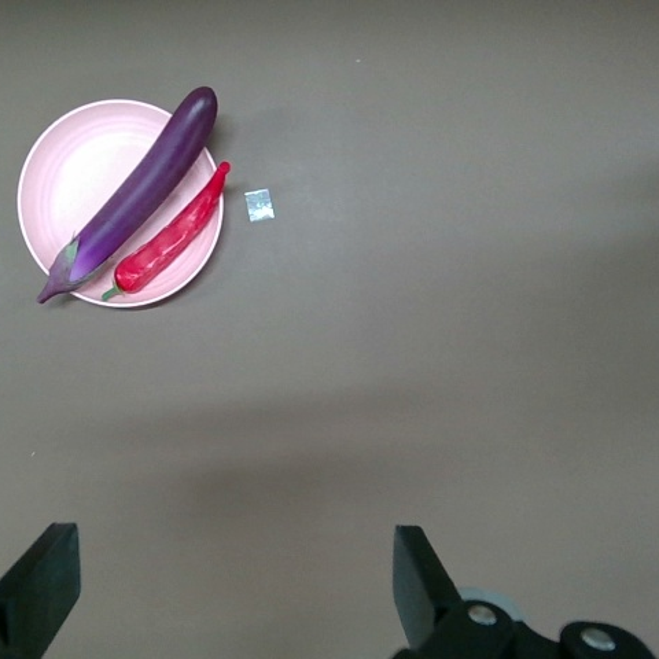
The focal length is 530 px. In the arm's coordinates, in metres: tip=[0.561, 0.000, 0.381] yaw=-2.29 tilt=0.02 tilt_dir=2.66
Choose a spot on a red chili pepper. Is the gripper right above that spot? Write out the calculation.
Red chili pepper: at (137, 268)
Spot straight below the gripper: (261, 357)
Offset right in the image ≈ -0.115 m
Offset up in the image ≈ 0.092 m
Image right, in the arm's axes = (cos(yaw), sin(yaw)) = (cos(-2.29), sin(-2.29)) = (-0.659, -0.752)
Image up, in the arm's axes = (-sin(yaw), cos(yaw)) = (0.752, -0.659)
Move = offset right · image right + offset up · image up = -0.115 · (-0.659, -0.752) + 0.092 · (0.752, -0.659) = (0.145, 0.026) m
Target = tip + move = (0.561, 0.000) + (0.145, 0.026) = (0.706, 0.026) m
Length of the move = √(0.145² + 0.026²) = 0.147 m
Lined up (within 0.02 m)? 0.147 ≥ 0.02, so no
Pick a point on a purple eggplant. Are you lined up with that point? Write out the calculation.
Purple eggplant: at (180, 143)
Spot straight below the gripper: (261, 357)
Offset right in the image ≈ -0.066 m
Offset up in the image ≈ 0.201 m
Image right, in the arm's axes = (cos(yaw), sin(yaw)) = (cos(-2.29), sin(-2.29)) = (-0.659, -0.752)
Image up, in the arm's axes = (-sin(yaw), cos(yaw)) = (0.752, -0.659)
Move = offset right · image right + offset up · image up = -0.066 · (-0.659, -0.752) + 0.201 · (0.752, -0.659) = (0.195, -0.083) m
Target = tip + move = (0.561, 0.000) + (0.195, -0.083) = (0.756, -0.083) m
Length of the move = √(0.195² + (-0.083)²) = 0.212 m
Lined up (within 0.02 m)? 0.212 ≥ 0.02, so no
